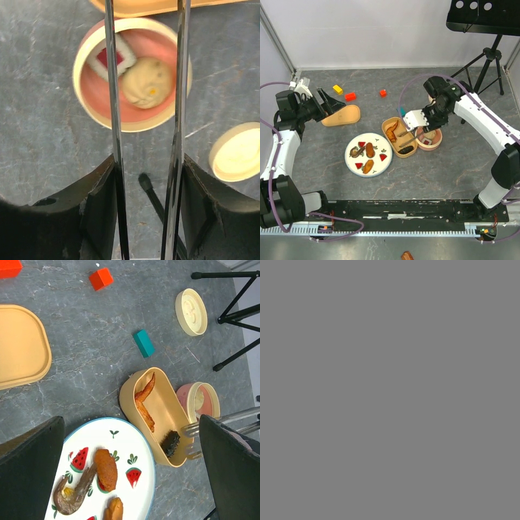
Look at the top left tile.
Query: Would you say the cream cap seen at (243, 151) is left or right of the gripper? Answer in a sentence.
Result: For alignment with the cream cap seen at (243, 151), the direction of travel is right.
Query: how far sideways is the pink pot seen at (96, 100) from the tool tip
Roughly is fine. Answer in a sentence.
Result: The TCP must translate sideways to align with the pink pot seen at (96, 100), by 0.06 m to the left.
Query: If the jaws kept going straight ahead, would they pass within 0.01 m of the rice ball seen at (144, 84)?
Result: no
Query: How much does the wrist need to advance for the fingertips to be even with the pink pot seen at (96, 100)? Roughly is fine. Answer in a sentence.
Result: Along the tool axis, the pink pot seen at (96, 100) sits beyond the tool tip by 0.11 m.
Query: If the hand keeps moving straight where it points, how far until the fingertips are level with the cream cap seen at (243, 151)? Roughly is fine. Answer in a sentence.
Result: The cream cap seen at (243, 151) lies ahead of the gripper tips, along the gripper axis, by 0.14 m.
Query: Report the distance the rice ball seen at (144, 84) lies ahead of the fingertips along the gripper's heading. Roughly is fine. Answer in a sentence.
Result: Looking down the gripper's axis, the fingertips are behind the rice ball seen at (144, 84) by 0.11 m.
